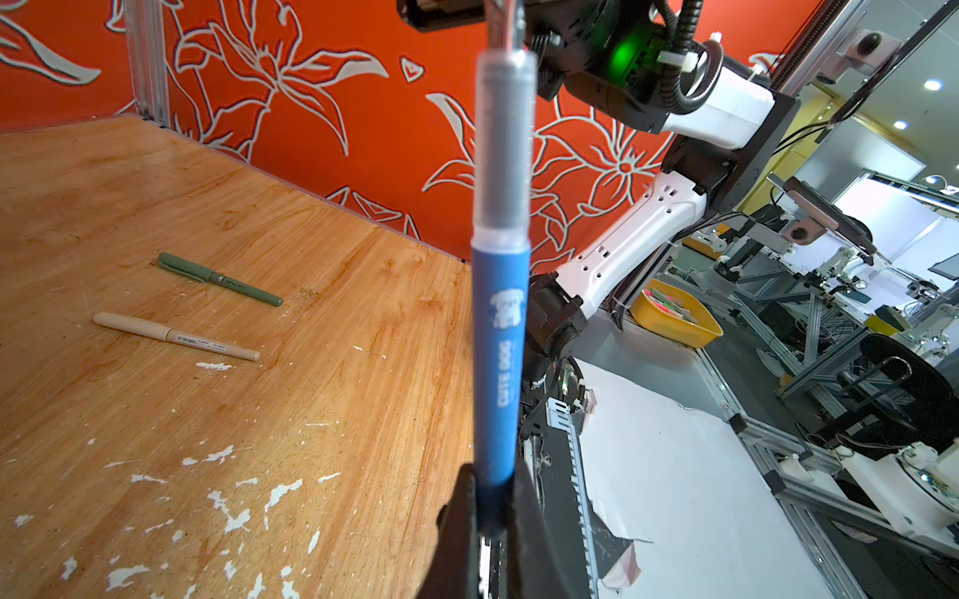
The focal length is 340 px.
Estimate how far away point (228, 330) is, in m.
0.36
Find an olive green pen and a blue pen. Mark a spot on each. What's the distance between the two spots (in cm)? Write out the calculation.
Olive green pen: at (168, 260), depth ≈ 38.7 cm
Blue pen: at (504, 65), depth ≈ 5.2 cm
Gap across the image ≈ 37.1 cm
Depth gap = 38.7 − 5.2 = 33.5 cm
Total distance = √(gap across the image² + depth gap²) = √(37.1² + 33.5²) = 50.0 cm
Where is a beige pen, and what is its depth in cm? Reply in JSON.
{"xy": [125, 323], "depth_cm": 31.7}
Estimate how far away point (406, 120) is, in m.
0.64
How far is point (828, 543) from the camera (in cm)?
51.3
